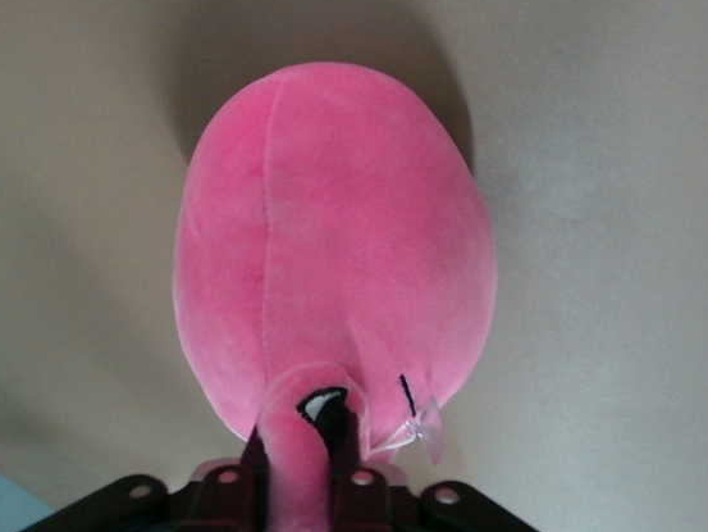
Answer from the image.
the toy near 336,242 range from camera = 156mm
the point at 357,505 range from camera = 107mm
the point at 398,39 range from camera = 208mm
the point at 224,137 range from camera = 175mm
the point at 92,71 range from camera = 245mm
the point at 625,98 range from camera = 207mm
